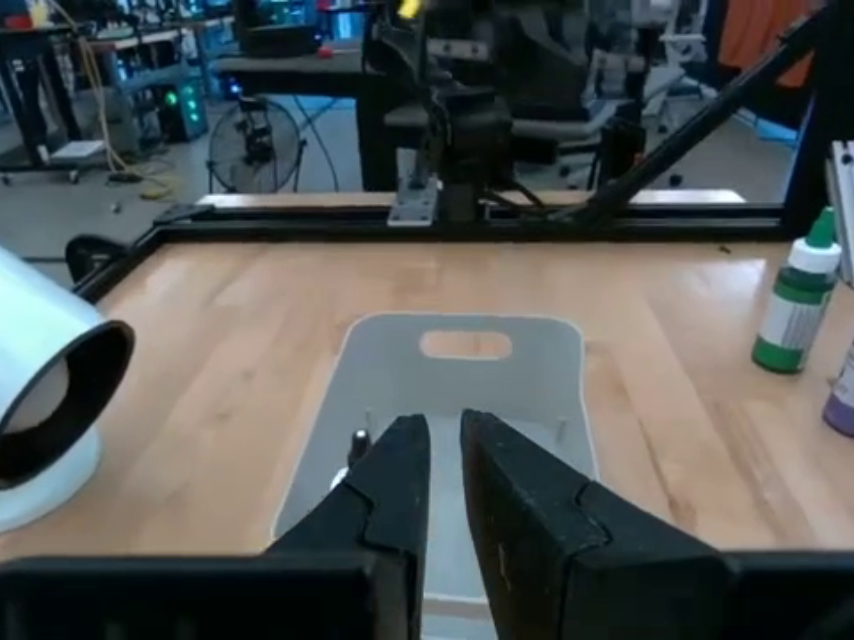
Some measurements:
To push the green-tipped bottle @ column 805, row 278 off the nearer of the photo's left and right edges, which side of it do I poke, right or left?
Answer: left
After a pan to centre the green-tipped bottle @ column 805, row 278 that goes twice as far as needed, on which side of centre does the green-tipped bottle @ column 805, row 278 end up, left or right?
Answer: left
